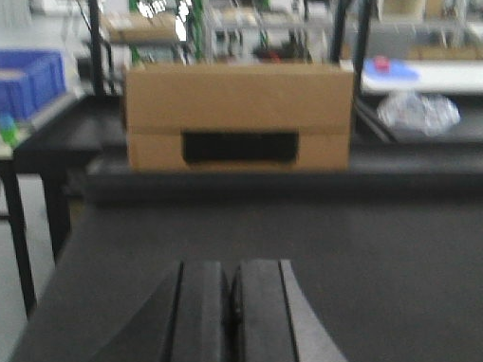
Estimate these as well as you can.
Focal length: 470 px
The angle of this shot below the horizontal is 27°.
